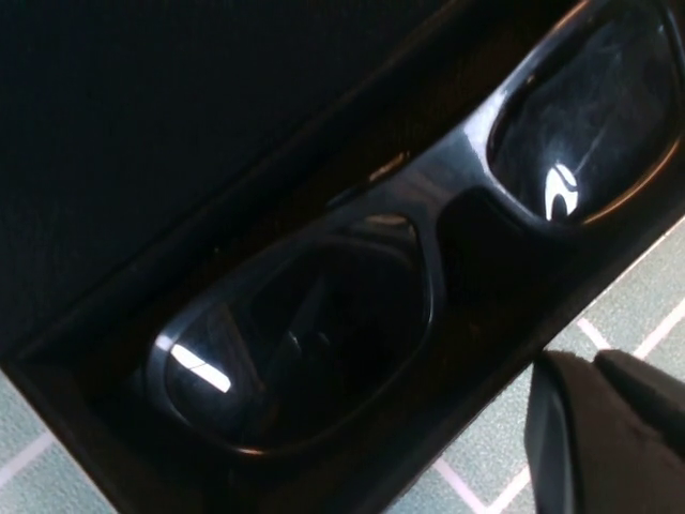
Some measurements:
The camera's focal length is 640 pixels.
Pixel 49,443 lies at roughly 14.5 centimetres from the camera.
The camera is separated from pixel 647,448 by 8.1 centimetres.
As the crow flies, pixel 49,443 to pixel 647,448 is 12.2 centimetres.
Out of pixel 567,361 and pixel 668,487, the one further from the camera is pixel 567,361.
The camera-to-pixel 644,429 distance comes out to 8.5 centimetres.
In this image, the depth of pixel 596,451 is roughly 8.0 centimetres.
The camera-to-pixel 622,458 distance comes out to 7.8 centimetres.
